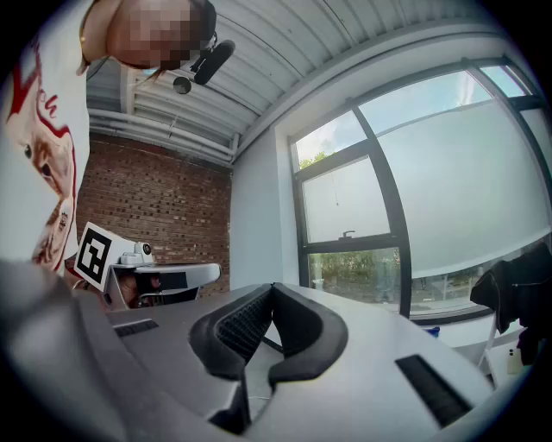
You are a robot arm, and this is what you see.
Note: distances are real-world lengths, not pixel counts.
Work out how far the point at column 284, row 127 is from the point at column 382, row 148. 1.21 m
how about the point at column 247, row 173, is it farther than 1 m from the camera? yes
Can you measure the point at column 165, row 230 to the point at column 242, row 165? 1.51 m
